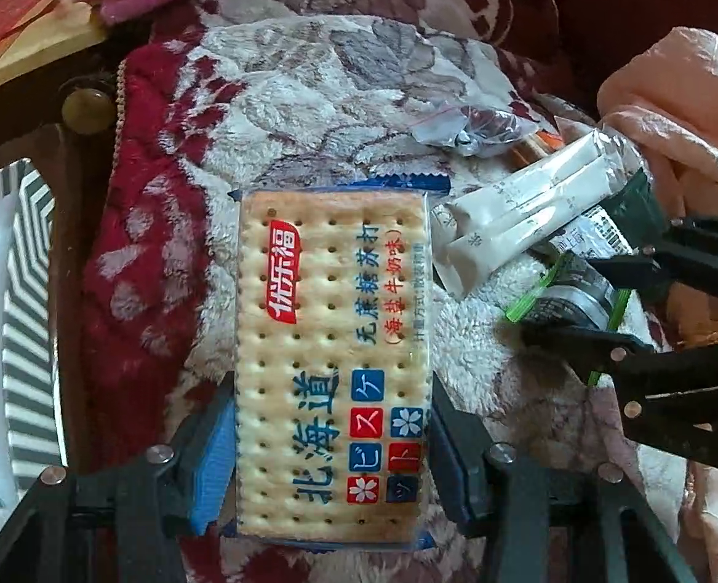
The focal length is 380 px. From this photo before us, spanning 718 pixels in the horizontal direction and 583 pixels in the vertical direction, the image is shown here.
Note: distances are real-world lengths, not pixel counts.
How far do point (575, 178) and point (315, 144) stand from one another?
0.538ft

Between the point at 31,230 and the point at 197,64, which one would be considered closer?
the point at 31,230

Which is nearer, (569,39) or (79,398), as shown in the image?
(79,398)

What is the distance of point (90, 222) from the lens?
19.9 cm

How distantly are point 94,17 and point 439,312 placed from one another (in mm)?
484

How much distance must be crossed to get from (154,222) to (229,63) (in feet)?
0.526

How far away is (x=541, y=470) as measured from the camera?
0.071m

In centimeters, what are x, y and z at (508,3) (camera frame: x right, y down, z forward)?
(18.9, -34.2, 33.1)

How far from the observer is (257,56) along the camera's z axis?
254mm

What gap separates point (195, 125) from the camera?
8.44 inches

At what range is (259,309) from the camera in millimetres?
101

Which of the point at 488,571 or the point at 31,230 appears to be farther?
the point at 31,230

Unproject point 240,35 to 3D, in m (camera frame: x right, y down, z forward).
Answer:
(-0.096, -0.215, 0.253)

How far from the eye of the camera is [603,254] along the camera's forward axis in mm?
194

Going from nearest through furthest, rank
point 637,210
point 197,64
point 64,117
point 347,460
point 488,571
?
point 488,571
point 347,460
point 637,210
point 197,64
point 64,117

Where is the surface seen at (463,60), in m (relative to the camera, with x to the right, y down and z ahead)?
(0.111, -0.233, 0.322)

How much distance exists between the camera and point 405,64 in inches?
11.64

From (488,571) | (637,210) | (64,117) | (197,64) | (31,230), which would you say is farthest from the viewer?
(64,117)

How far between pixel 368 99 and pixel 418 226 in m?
0.192

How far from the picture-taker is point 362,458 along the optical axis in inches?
3.82

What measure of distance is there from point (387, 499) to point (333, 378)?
0.127 ft

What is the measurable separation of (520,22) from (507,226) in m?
0.362

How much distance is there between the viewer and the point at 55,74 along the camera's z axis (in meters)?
0.292
